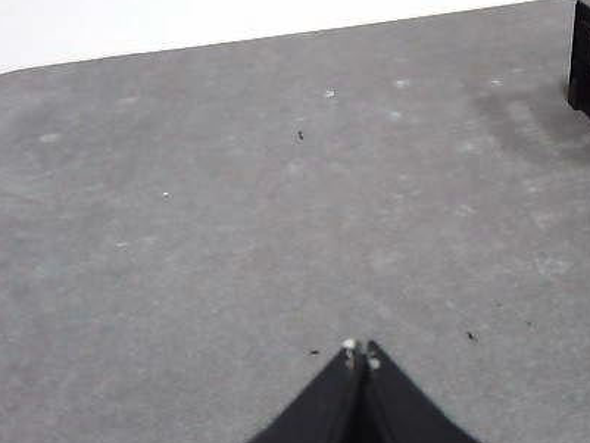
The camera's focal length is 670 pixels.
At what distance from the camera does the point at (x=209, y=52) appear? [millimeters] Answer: 747 millimeters.
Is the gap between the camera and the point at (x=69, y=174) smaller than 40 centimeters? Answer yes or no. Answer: No.
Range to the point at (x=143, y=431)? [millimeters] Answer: 292 millimeters.
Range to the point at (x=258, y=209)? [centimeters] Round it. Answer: 44 centimeters.
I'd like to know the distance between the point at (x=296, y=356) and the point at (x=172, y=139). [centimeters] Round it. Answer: 29 centimeters.
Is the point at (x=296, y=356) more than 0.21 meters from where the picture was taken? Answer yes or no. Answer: Yes.
